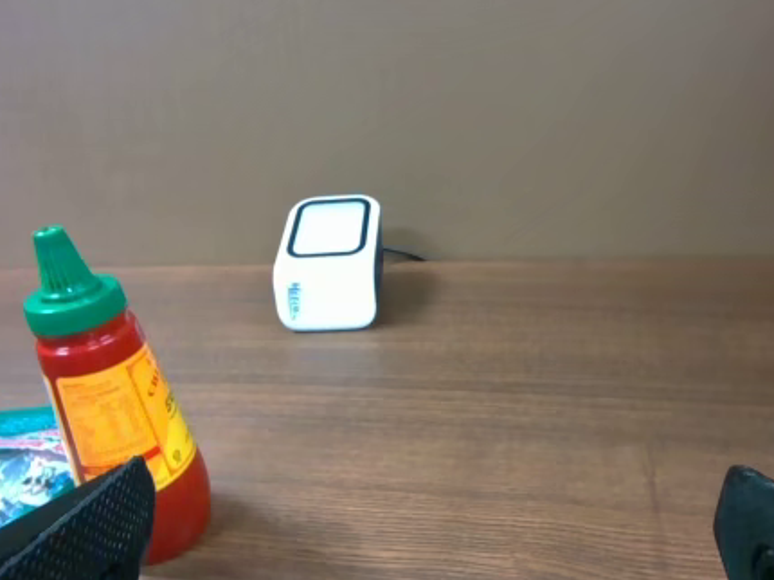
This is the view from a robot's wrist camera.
How much does the wrist need to advance for the fingertips to be even with the sauce bottle at pixel <114, 406>? -> 14.5 cm
Please say if the sauce bottle at pixel <114, 406> is on the left or right of the tool. -> left
